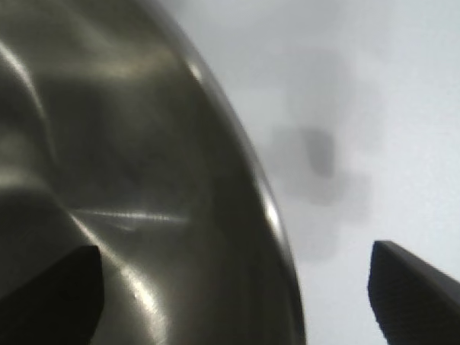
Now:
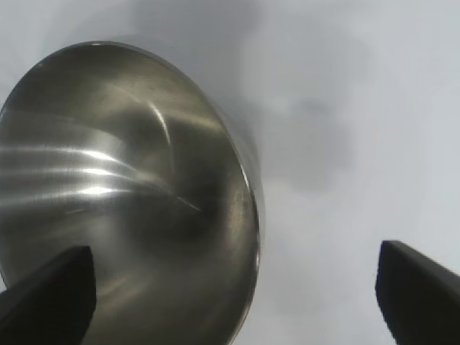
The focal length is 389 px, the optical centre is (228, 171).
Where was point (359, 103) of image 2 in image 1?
out of view
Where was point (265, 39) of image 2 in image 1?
out of view
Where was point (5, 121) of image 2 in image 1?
out of view
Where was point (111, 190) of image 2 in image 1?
out of view
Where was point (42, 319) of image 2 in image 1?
on the gripper
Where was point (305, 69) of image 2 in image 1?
out of view
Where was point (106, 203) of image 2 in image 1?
out of view
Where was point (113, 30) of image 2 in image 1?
out of view
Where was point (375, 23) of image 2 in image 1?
out of view
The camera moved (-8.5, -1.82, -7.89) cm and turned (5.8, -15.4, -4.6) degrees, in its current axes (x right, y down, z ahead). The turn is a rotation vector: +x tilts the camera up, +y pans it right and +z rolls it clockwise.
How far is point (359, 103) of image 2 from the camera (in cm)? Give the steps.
Same point in image 1: out of view, so can't triangulate
Depth by eye ≈ 24.6 cm
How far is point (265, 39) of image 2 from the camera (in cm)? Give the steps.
Same point in image 1: out of view, so can't triangulate
Depth by eye ≈ 26.7 cm
